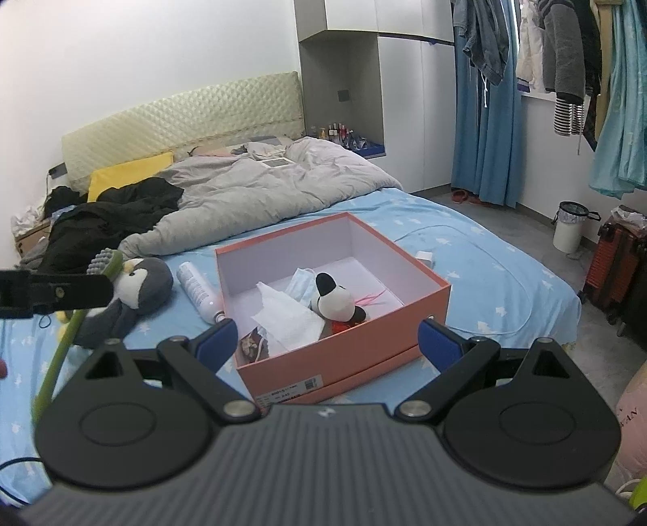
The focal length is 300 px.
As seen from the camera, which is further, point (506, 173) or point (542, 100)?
point (506, 173)

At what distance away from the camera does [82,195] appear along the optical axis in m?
1.539

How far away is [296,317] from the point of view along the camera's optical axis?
473mm

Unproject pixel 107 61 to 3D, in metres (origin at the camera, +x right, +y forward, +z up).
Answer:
(-1.570, 1.360, 1.342)

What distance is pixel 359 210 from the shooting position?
95.9 cm

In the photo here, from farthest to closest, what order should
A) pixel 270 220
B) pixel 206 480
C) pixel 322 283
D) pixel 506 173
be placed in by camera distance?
pixel 506 173 > pixel 270 220 > pixel 322 283 > pixel 206 480

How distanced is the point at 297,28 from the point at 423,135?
1.257 m

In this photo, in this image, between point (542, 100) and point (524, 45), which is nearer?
point (524, 45)

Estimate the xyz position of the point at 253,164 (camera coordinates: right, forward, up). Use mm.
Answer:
(-326, 1240, 376)

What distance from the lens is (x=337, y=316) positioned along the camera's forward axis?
45.8cm

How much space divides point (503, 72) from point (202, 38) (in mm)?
1920

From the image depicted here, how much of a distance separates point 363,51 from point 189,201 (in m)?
1.651

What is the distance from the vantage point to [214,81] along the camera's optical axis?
1781 mm

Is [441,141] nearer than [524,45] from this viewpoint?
No

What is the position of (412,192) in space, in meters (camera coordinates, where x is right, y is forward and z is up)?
(0.666, 2.306, 0.463)

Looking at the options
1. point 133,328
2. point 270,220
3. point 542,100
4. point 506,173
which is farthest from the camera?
point 506,173

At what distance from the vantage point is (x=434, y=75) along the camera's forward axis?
1.906 m

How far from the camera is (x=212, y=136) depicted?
187.6cm

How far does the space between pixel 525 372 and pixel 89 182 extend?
7.776 ft

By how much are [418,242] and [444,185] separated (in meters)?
1.914

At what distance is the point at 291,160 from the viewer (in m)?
1.423

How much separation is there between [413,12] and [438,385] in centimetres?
234.6

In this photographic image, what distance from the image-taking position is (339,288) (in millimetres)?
457
